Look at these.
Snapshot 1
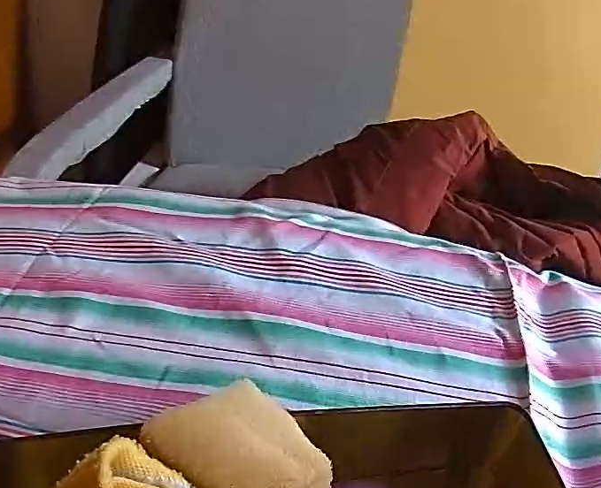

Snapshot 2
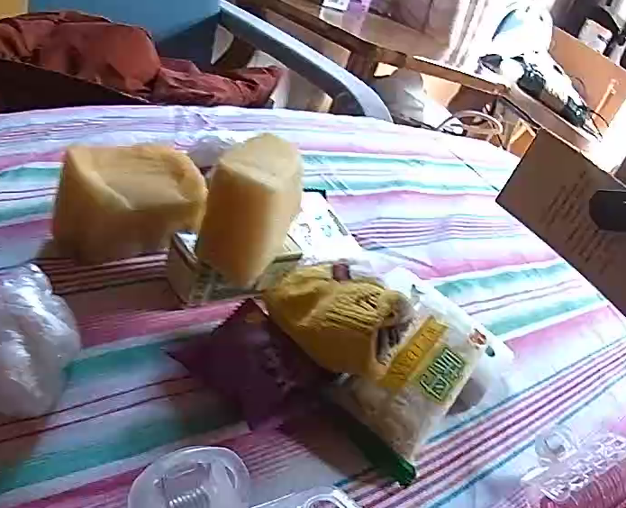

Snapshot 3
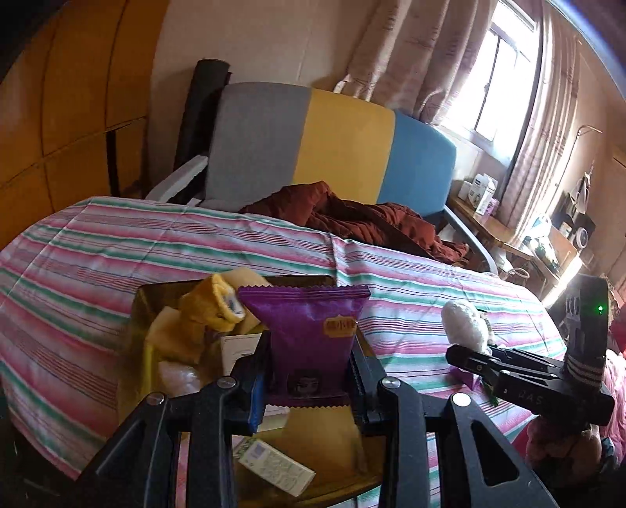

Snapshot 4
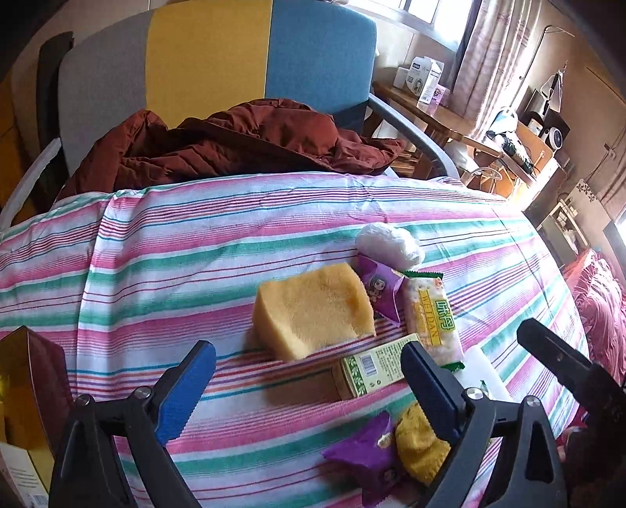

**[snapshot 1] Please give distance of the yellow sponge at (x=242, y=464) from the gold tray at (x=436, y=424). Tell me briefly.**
Around 9.7 cm, point to point.

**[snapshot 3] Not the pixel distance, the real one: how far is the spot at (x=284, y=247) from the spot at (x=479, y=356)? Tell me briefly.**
Just about 38.0 cm.

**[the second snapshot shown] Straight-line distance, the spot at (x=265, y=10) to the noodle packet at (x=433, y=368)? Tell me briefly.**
Looks like 120.0 cm.

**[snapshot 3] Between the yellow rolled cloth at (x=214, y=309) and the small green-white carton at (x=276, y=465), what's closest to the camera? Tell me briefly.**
The small green-white carton is nearer the lens.

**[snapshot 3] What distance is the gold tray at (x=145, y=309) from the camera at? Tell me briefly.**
Somewhere near 26.9 cm.

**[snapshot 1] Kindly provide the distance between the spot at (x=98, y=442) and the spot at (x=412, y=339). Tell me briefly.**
About 19.7 cm apart.

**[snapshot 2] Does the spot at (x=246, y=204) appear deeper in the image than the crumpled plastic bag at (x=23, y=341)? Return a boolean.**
true

